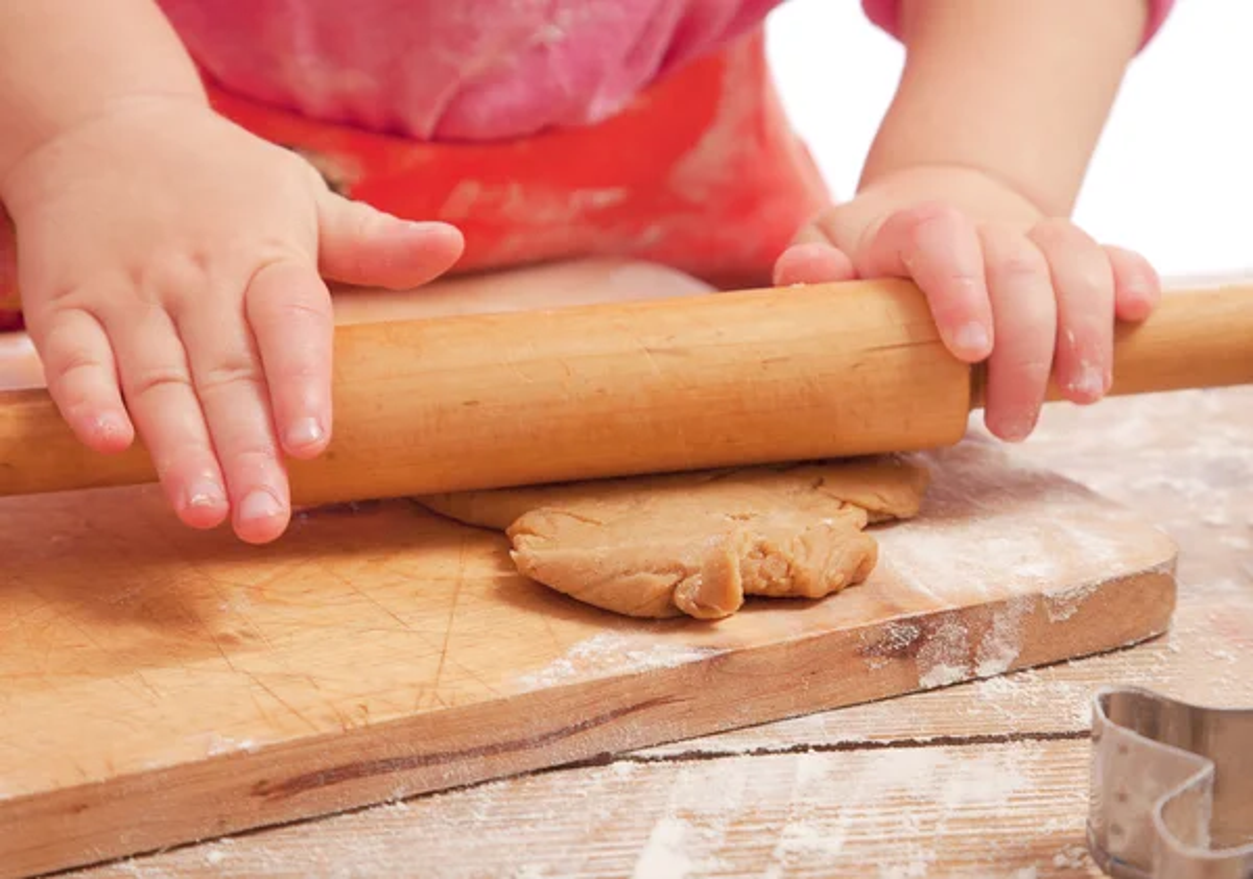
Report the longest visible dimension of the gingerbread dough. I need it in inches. 4.5 in
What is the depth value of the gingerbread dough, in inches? 21.6 in
